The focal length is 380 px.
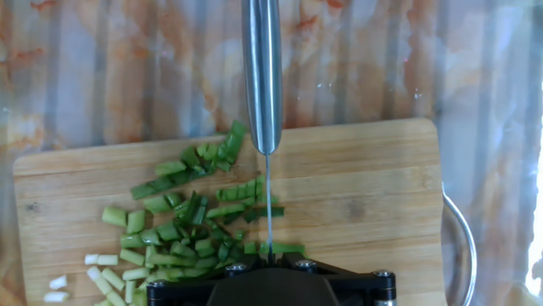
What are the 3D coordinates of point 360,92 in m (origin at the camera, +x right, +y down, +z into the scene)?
(0.071, -0.055, 0.320)

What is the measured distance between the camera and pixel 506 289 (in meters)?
0.324

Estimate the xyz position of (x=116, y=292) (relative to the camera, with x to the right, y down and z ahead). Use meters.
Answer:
(-0.124, 0.105, 0.303)

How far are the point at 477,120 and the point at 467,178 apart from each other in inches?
1.92

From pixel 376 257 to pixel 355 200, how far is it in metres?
0.049

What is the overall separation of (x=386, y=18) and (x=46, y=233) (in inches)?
12.82

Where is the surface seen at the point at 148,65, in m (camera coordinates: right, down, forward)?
(-0.105, -0.078, 0.320)

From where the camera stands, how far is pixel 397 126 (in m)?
0.304

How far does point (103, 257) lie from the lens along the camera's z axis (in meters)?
0.302

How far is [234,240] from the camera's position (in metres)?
0.304

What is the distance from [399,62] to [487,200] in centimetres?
13.7

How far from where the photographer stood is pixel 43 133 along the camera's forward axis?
0.321 metres

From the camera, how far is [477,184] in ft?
1.056

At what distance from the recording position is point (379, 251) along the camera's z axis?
0.306m

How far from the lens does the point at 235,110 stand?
0.321 meters

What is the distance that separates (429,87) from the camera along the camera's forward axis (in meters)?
0.320

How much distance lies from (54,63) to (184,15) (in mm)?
115
